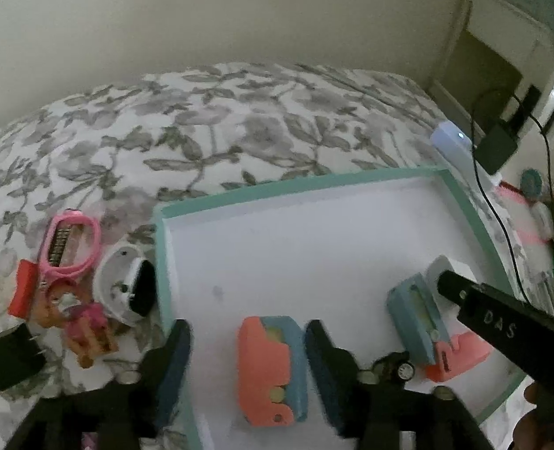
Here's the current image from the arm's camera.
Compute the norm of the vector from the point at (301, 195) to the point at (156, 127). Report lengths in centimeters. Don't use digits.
Nineteen centimetres.
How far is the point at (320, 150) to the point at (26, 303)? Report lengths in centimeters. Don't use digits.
Thirty-two centimetres.
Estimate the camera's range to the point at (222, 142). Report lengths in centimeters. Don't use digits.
Twenty-seven centimetres.
